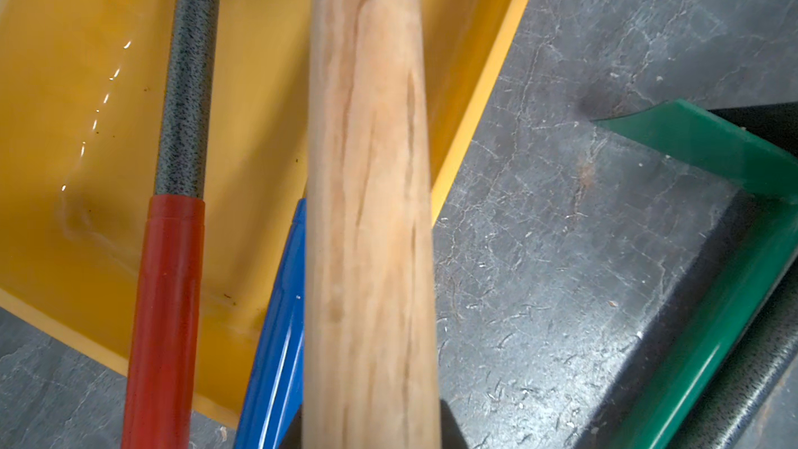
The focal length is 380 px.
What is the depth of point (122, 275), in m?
0.245
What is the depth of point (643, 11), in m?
0.257
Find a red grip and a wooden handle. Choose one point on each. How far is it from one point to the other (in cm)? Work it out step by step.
Red grip: at (168, 282), depth ≈ 16.8 cm
Wooden handle: at (370, 434), depth ≈ 6.0 cm
Offset in the image plane ≈ 9.0 cm
Depth offset = 16.8 − 6.0 = 10.8 cm
Straight-line distance = √(offset in the image plane² + depth offset²) = √(9.0² + 10.8²) = 14.1 cm
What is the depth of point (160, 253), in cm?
17.0
